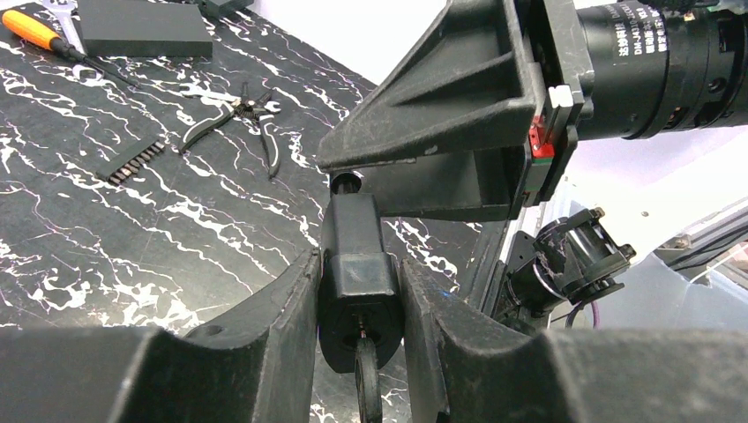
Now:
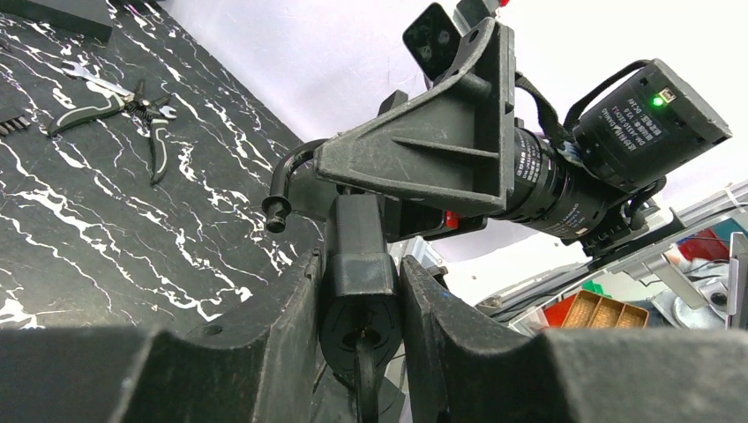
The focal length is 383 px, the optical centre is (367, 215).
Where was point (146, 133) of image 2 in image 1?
[257, 131]
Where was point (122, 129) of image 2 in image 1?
[236, 133]
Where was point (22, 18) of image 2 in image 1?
[145, 58]
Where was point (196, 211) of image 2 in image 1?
[314, 196]
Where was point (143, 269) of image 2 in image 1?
[275, 259]
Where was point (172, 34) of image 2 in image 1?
[264, 33]
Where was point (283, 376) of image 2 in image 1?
on the gripper
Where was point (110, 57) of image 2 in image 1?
[216, 70]
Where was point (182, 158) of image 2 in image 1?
[292, 147]
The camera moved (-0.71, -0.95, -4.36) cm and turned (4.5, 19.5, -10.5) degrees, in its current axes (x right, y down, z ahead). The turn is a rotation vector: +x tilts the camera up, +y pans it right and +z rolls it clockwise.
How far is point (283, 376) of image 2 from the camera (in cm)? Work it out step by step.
Same point in image 1: it moves with the camera, so can't triangulate
Depth ≈ 8.1 cm
